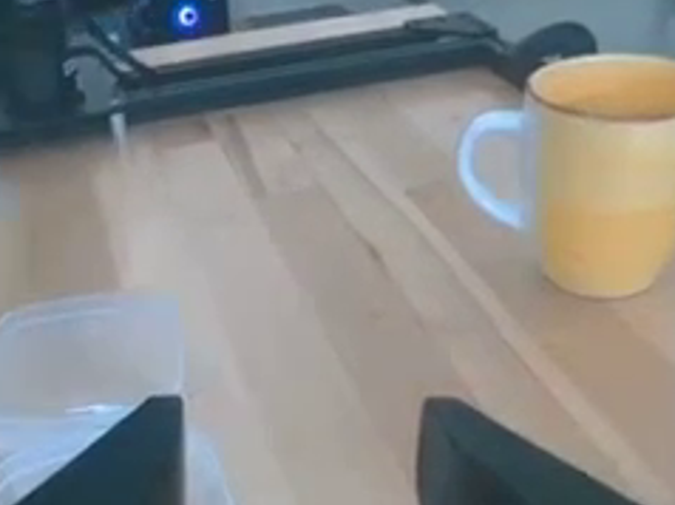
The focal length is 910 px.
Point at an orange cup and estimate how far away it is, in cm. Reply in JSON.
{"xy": [611, 129], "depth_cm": 41.6}
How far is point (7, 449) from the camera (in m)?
0.343
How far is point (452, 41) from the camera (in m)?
0.805
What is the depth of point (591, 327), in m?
0.458
